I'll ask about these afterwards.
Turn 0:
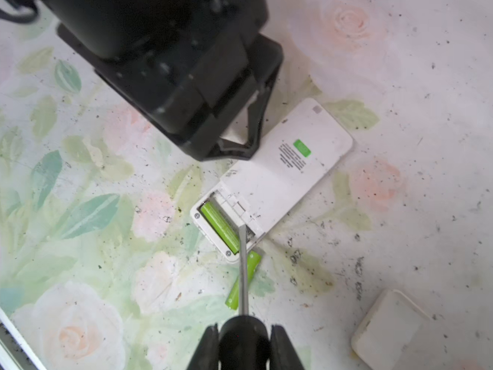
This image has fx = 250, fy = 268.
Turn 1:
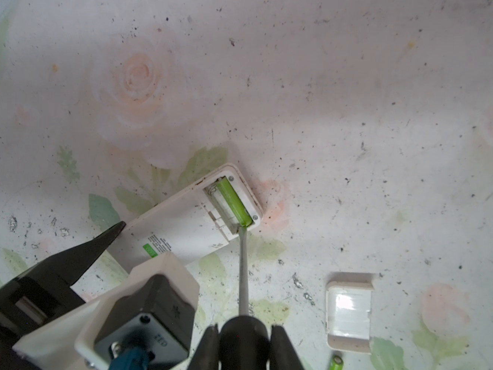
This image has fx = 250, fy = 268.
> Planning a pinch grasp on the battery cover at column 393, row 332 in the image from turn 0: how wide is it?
39mm.
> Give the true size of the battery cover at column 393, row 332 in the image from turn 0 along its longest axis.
58mm.
